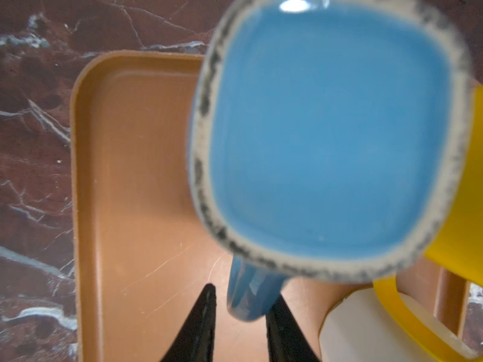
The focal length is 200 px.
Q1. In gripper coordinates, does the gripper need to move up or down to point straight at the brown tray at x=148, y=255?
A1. down

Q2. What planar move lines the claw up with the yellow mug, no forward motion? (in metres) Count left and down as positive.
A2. [-0.074, -0.044]

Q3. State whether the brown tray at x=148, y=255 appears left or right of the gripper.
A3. left

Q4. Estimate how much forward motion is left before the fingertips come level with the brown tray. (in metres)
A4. 0.048

